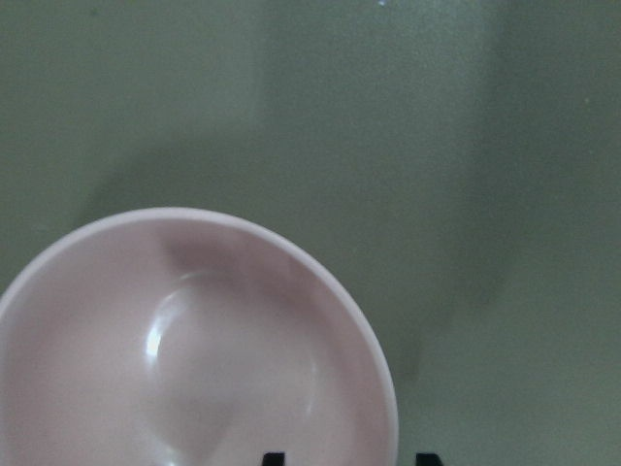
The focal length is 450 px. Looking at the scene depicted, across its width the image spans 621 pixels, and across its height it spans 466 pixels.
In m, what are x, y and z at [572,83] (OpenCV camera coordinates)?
(0.103, -0.059, 0.176)

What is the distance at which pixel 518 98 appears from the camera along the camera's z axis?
0.585 ft

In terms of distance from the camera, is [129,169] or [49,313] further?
[129,169]

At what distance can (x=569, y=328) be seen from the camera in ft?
0.607

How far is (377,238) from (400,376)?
60 mm

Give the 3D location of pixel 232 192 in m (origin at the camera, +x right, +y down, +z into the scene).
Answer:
(-0.033, -0.016, 0.189)

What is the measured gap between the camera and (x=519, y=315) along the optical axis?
18.6cm

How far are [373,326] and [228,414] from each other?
0.073 m

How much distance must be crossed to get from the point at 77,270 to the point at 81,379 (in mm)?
52

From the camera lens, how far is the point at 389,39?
0.180 m

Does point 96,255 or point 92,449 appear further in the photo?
point 92,449

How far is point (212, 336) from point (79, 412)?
0.190 ft

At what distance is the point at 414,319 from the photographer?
0.620 ft

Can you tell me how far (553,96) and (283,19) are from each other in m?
0.112

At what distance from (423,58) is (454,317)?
107mm

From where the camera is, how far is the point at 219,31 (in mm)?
184

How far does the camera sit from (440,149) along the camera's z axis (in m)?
0.182

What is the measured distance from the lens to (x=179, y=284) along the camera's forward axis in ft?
0.622

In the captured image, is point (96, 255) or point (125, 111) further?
point (125, 111)

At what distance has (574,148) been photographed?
0.586 feet

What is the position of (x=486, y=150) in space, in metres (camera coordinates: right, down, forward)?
(0.070, -0.032, 0.181)
